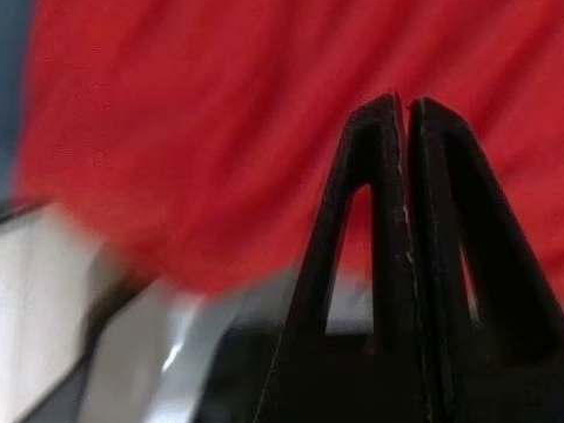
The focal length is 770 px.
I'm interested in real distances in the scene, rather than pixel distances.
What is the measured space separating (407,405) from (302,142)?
14.2 centimetres

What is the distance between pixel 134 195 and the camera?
0.730ft

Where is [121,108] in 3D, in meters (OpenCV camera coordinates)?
(-0.042, -0.028, 0.205)

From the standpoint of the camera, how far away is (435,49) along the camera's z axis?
0.694 ft

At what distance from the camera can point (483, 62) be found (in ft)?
0.71

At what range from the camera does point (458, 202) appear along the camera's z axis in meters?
0.11

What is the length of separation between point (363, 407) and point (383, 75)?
0.14 m

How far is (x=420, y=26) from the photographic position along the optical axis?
20.8cm

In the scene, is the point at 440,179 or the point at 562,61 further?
the point at 562,61

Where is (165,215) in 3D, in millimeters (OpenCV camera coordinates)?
(-34, 1, 230)

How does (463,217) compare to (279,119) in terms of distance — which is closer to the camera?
(463,217)

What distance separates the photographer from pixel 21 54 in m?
0.21

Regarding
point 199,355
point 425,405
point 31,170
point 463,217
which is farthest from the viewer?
point 199,355

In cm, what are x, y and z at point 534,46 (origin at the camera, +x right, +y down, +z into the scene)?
(7.4, -4.8, 21.5)

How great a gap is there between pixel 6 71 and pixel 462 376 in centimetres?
16.9

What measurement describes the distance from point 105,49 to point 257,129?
1.82 inches

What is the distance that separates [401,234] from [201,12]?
120 mm

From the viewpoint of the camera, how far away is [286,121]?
215mm

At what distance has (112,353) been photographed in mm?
593

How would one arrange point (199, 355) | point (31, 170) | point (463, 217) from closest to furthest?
point (463, 217), point (31, 170), point (199, 355)

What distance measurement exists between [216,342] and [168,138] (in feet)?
1.33

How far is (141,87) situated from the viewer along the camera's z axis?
0.668 feet

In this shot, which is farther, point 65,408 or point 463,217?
point 65,408
